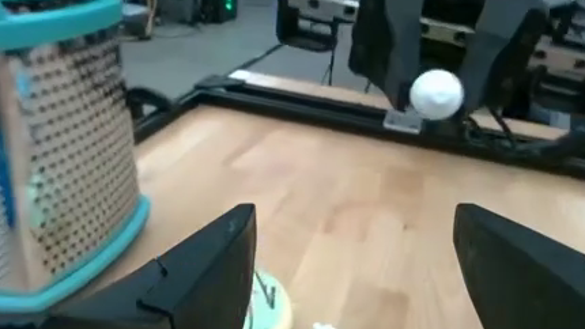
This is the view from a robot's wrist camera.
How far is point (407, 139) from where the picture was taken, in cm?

59.5

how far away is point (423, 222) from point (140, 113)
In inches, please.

15.6

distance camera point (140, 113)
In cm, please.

60.6

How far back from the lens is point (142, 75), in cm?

322.5

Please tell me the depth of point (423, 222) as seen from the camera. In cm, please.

44.8

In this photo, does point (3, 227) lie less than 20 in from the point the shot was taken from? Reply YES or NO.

YES.

